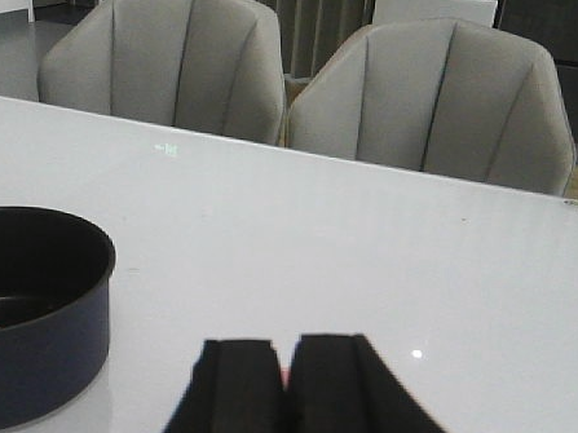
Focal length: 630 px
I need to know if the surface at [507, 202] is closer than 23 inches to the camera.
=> no
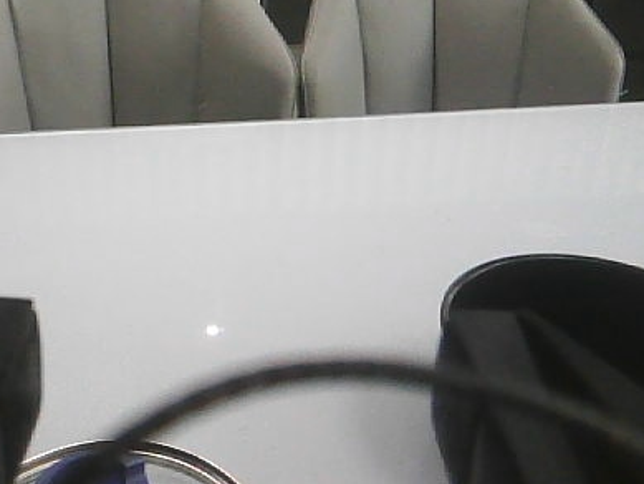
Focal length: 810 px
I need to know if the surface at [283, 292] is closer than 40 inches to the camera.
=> yes
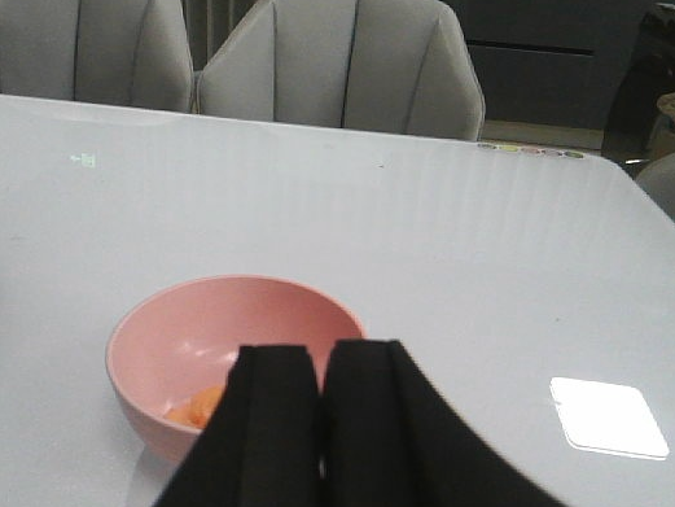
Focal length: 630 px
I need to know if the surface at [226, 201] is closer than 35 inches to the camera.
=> yes
